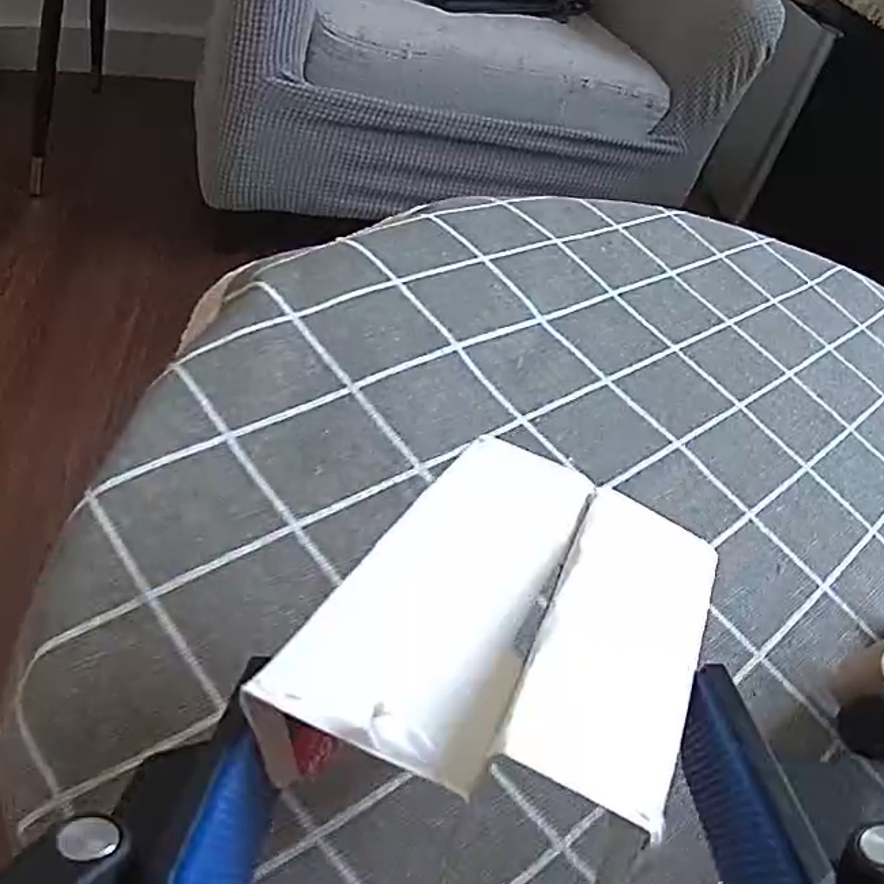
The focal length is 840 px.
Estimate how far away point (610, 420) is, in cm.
26.1
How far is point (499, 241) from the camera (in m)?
0.309
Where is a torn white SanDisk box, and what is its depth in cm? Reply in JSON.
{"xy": [526, 617], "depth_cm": 11.9}
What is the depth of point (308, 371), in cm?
23.7
